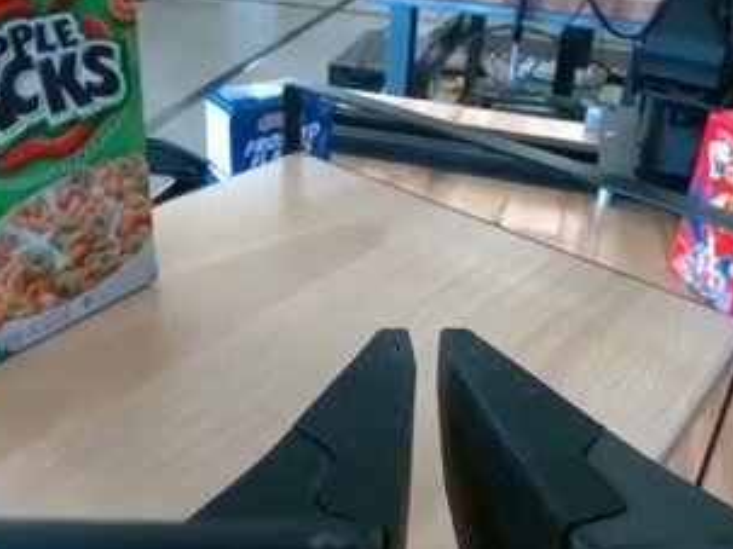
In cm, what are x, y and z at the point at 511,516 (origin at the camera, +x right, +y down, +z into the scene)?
(1.3, 2.2, 7.4)

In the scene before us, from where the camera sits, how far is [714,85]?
1.979ft

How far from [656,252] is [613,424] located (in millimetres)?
426

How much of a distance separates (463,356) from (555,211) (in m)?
0.580

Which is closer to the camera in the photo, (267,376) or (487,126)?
(267,376)

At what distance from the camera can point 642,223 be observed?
642 mm

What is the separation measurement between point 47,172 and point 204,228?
0.088 metres

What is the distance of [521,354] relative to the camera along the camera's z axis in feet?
0.754

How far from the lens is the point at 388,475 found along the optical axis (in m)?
0.066

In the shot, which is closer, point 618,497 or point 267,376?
point 618,497

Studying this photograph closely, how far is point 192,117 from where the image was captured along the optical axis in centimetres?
289.3

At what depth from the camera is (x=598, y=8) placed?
165.2 cm

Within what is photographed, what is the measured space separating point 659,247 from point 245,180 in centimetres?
39.6

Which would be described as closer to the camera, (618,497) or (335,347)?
(618,497)

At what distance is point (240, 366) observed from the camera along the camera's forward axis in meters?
0.218

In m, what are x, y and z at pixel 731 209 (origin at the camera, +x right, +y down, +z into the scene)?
(0.234, -0.042, 0.501)

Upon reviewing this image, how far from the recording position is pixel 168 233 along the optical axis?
0.916 ft

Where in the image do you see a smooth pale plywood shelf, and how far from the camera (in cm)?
(356,286), 25.6 cm
